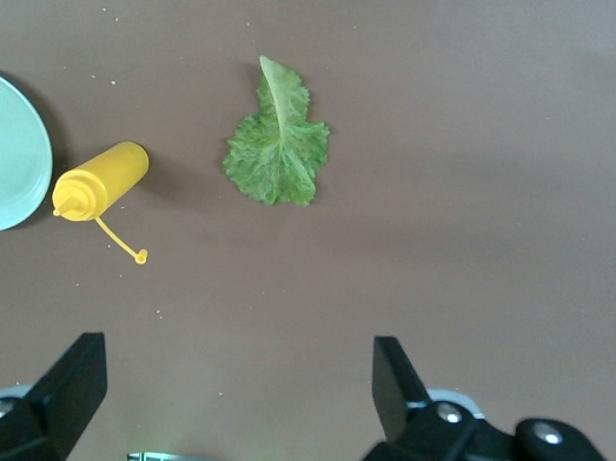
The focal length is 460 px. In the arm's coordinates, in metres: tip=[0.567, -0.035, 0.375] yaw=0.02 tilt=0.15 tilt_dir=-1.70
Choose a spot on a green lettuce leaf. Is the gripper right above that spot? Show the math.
Green lettuce leaf: pixel (277, 155)
Where the gripper would land: (267, 150)
Gap right in the picture: about 0.011 m
Gap up in the picture: about -0.006 m
Picture right, in the arm's axes = (cos(yaw), sin(yaw)) = (cos(0.02), sin(0.02)) = (1.000, 0.020)
Picture up, in the arm's axes = (-sin(yaw), cos(yaw)) = (-0.020, 1.000)
Move = gap right * picture right + gap up * picture up = 0.011 * (1.000, 0.020) + (-0.006) * (-0.020, 1.000) = (0.011, -0.006) m
Goal = tip + move = (0.567, -0.035) + (0.011, -0.006) = (0.578, -0.041) m
Length of the move = sqrt(0.011^2 + (-0.006)^2) = 0.013 m
Lined up (within 0.02 m)? 0.013 < 0.02, so yes
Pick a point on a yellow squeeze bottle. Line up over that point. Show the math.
Yellow squeeze bottle: pixel (94, 185)
Where the gripper would land: (267, 150)
Gap right in the picture: about -0.148 m
Gap up in the picture: about -0.006 m
Picture right, in the arm's axes = (cos(yaw), sin(yaw)) = (cos(0.02), sin(0.02)) = (1.000, 0.020)
Picture up, in the arm's axes = (-sin(yaw), cos(yaw)) = (-0.020, 1.000)
Move = gap right * picture right + gap up * picture up = -0.148 * (1.000, 0.020) + (-0.006) * (-0.020, 1.000) = (-0.148, -0.009) m
Goal = tip + move = (0.567, -0.035) + (-0.148, -0.009) = (0.419, -0.044) m
Length of the move = sqrt((-0.148)^2 + (-0.009)^2) = 0.148 m
Lined up already (within 0.02 m)? 0.148 >= 0.02, so no
